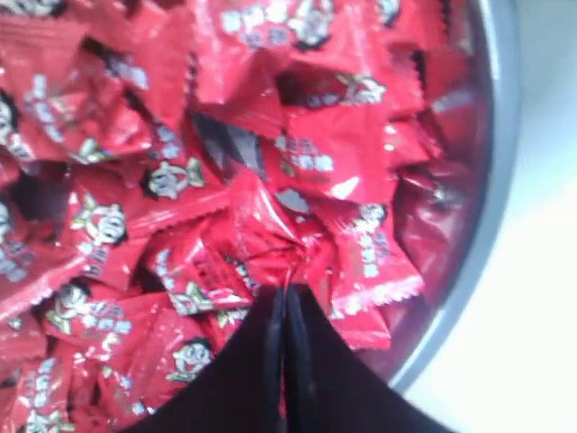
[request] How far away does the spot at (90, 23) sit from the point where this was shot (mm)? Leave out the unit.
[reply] 86
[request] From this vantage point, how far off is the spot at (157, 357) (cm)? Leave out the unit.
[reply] 13.8
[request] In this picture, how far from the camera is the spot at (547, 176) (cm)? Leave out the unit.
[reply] 16.6
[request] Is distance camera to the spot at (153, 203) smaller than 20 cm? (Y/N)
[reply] Y
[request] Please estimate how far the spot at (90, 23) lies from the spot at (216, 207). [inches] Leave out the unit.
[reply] 2.2
